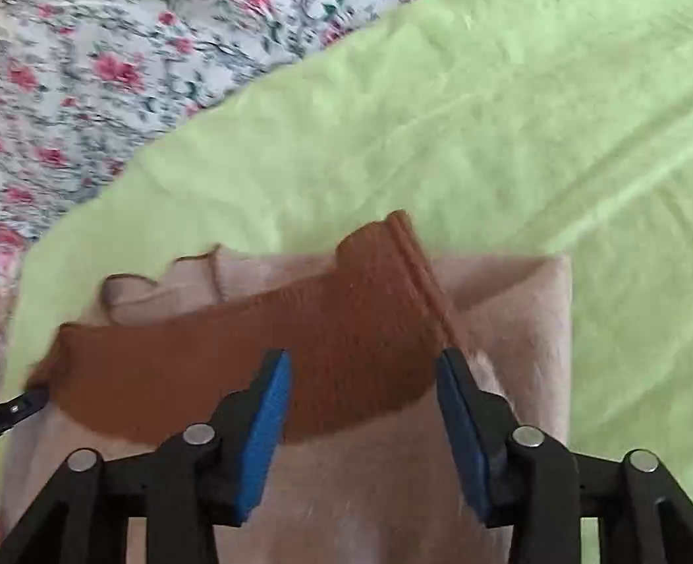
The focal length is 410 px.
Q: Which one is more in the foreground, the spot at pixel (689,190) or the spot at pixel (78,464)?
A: spot at pixel (78,464)
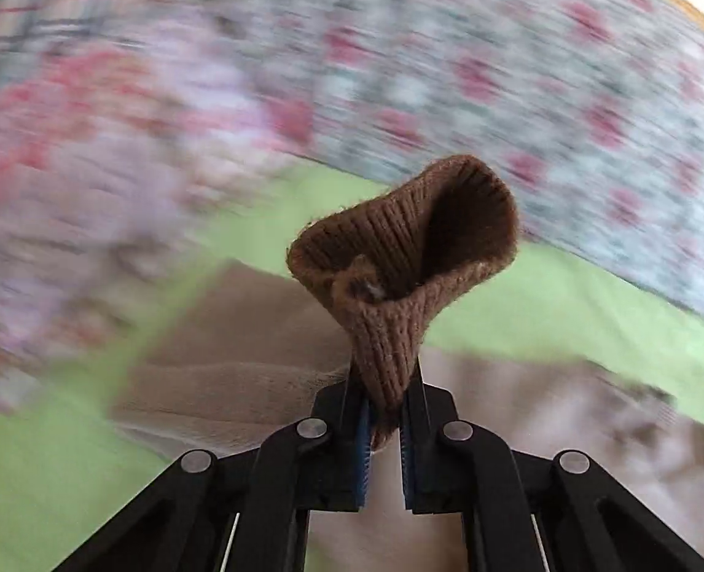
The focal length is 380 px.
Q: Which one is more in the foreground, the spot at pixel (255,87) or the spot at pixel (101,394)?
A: spot at pixel (101,394)
